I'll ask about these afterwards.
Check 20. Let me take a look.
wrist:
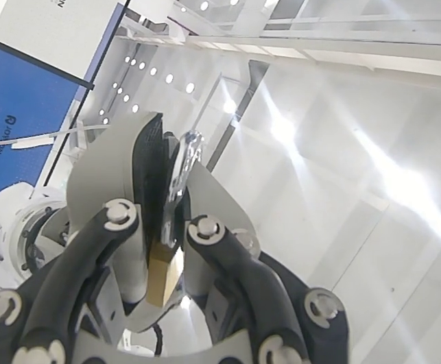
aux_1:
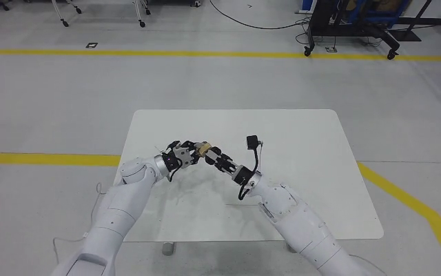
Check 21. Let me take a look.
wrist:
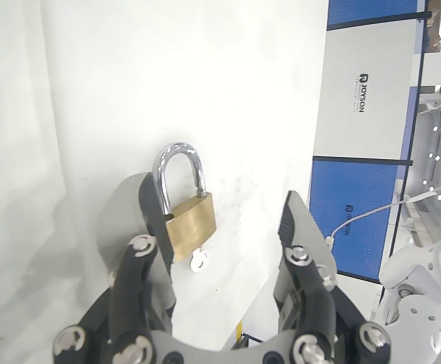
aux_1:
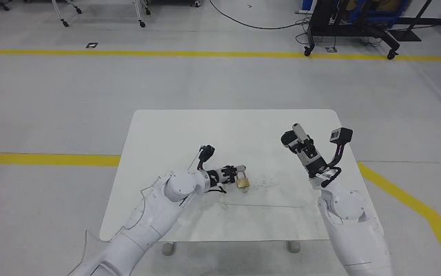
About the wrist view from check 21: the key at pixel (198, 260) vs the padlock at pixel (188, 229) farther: key
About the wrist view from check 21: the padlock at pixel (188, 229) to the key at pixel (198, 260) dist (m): 0.05
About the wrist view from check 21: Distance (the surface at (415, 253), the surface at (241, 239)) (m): 0.24
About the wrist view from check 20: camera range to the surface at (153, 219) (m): 0.12
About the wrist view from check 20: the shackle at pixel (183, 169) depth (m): 0.11
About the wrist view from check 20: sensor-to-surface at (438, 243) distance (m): 4.50
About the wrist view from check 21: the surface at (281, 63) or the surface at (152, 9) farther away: surface at (281, 63)
